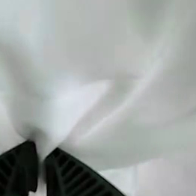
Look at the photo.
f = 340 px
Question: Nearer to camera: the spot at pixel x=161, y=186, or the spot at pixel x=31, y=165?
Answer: The spot at pixel x=31, y=165

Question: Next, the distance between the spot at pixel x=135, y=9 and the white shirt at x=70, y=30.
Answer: 25 mm

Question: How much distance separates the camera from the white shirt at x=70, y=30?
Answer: 127 mm

